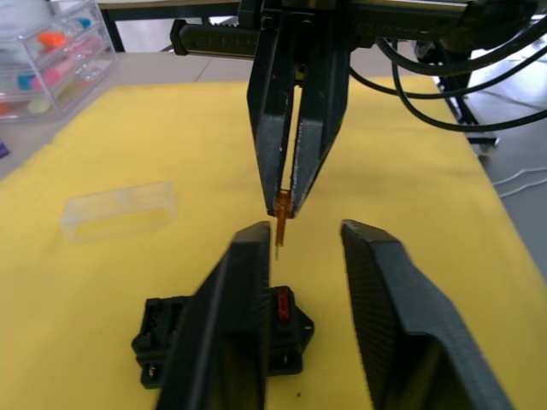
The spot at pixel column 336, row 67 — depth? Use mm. About 123 mm.
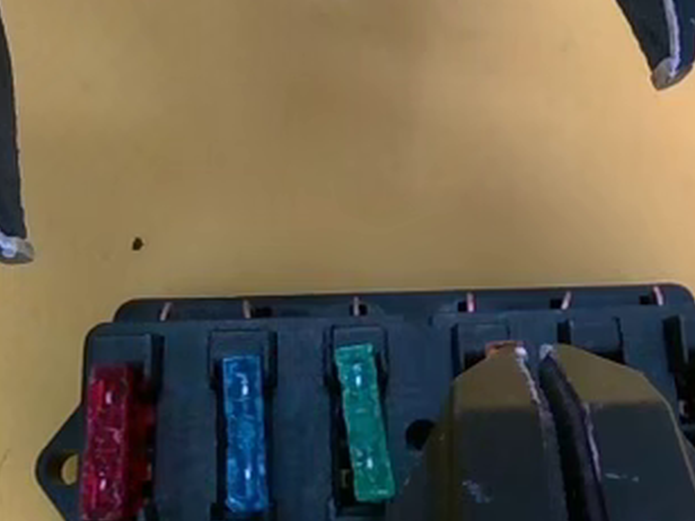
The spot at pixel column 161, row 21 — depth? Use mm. About 165 mm.
